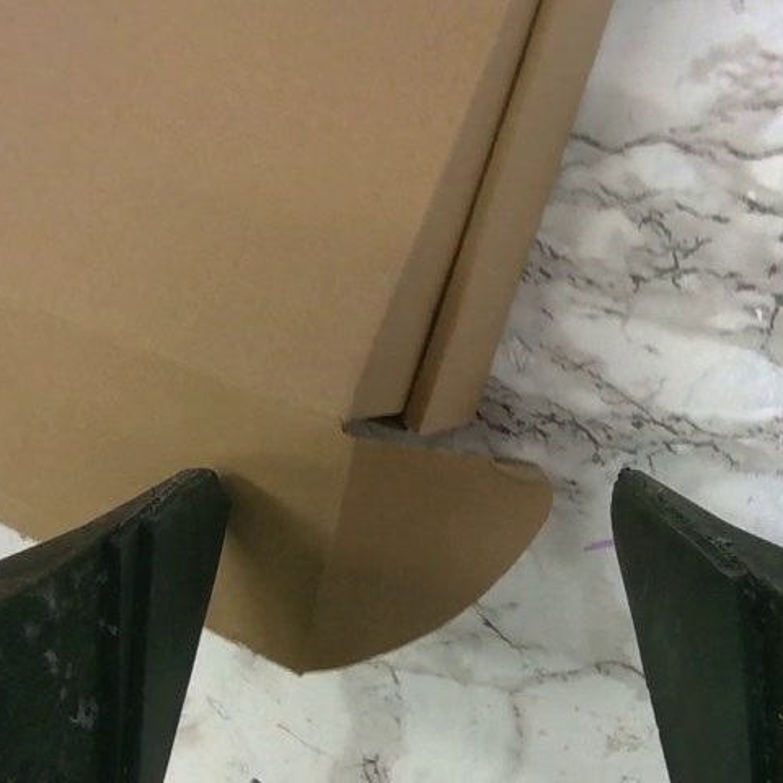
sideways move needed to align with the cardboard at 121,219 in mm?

Left by 71 millimetres

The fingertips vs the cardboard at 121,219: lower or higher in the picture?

Lower

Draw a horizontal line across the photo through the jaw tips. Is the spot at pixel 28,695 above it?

No

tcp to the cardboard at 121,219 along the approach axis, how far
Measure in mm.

60 millimetres

